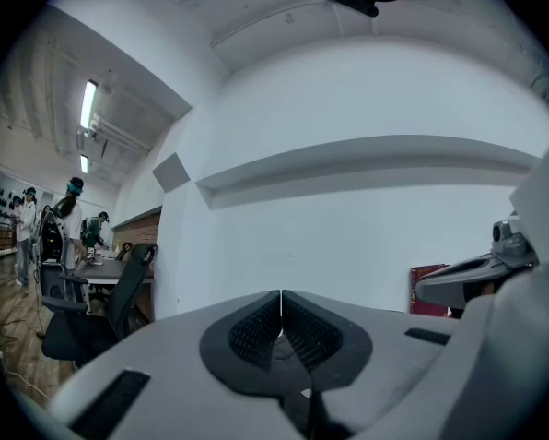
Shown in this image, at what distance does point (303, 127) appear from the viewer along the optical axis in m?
0.569

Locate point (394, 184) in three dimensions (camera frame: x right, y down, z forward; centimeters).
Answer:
(53.4, -16.4, 49.1)

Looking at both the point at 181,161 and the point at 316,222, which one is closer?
the point at 316,222

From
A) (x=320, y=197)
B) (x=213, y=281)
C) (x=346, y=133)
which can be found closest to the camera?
(x=346, y=133)

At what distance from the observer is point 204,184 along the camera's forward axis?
861 millimetres

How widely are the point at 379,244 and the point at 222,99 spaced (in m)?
1.642

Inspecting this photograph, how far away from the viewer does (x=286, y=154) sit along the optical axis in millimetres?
589

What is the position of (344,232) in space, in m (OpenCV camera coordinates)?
(0.294, 0.054, 0.549)

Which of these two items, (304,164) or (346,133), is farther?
(304,164)

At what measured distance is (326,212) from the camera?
23.58 inches

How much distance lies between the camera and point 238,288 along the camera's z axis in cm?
70.2

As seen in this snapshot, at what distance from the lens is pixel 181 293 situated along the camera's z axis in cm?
66.2

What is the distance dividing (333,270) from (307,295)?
515 millimetres

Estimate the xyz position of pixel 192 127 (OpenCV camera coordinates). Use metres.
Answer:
(-0.576, -0.646, 0.804)

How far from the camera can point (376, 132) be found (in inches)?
16.78

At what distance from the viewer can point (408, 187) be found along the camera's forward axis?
46.0 centimetres

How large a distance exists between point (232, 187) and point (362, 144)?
29.91 inches

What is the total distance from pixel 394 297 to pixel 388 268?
0.123m

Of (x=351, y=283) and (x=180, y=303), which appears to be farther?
(x=180, y=303)

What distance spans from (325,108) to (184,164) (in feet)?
2.794

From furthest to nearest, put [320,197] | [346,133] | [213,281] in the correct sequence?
[213,281] > [320,197] > [346,133]

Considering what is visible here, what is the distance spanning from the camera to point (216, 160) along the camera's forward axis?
77.8 cm

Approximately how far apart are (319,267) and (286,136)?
61.5cm
